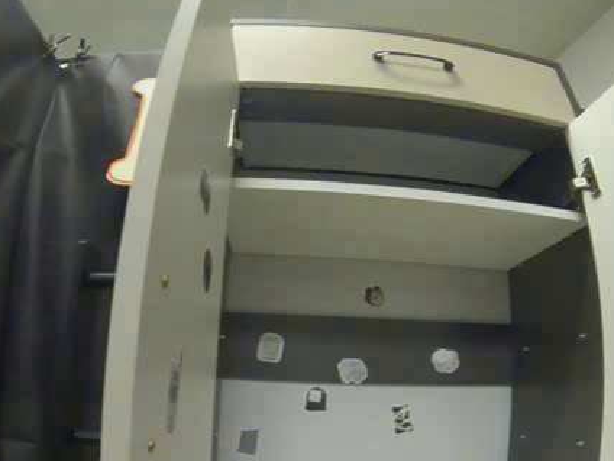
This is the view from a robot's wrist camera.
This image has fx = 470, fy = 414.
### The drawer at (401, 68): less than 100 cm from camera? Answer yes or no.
yes

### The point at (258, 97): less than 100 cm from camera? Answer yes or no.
yes

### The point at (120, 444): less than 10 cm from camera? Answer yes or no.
no

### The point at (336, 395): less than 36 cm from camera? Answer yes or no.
no

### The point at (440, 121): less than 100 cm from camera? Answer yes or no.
yes

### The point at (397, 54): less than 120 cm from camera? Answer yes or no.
yes

